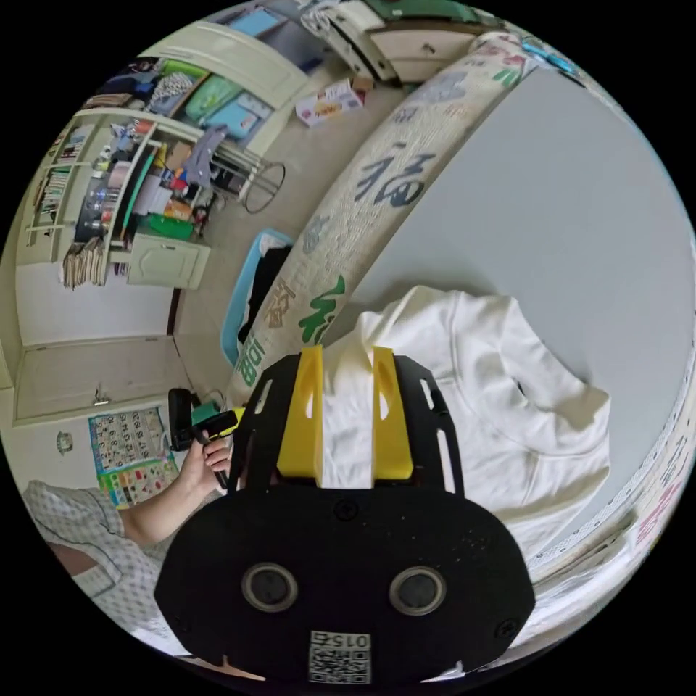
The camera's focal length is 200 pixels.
Estimate the camera's range to the point at (496, 268).
12.9 centimetres
Does the gap between the lens and the point at (464, 459) exceed 11 centimetres? Write 1 for yes and 0 for no.
1
By how much does the camera's distance to the point at (194, 325) exceed its distance to the point at (217, 281)?
24.2 centimetres
How long would a straight line from the point at (496, 268) to the point at (464, 459) be?
16.4 centimetres
need distance the point at (194, 325) to the point at (414, 220)
181.8 centimetres
Please give distance of the point at (260, 275) from the point at (217, 281).
90.0 centimetres
The point at (414, 220) is how far from the camera?
16.2 centimetres
how far away is the point at (260, 275) from the camera in this shot
54.8 centimetres
